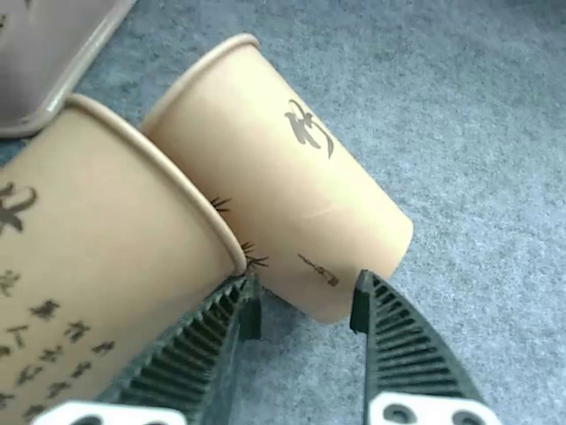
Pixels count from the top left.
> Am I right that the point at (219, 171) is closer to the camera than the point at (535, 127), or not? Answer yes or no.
Yes.
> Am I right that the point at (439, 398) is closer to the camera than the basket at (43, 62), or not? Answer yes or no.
Yes.
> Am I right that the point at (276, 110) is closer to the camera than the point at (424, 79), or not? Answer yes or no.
Yes.
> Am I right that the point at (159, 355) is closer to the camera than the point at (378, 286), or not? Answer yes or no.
Yes.
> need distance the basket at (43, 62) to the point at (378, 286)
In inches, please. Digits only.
6.9
